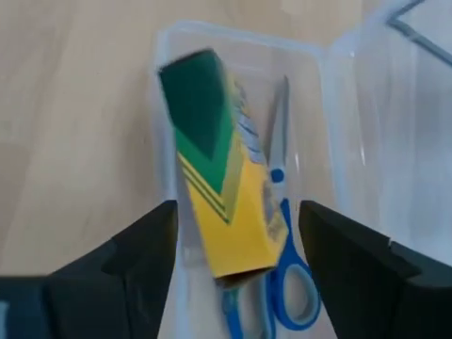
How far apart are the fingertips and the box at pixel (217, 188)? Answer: 1.2 inches
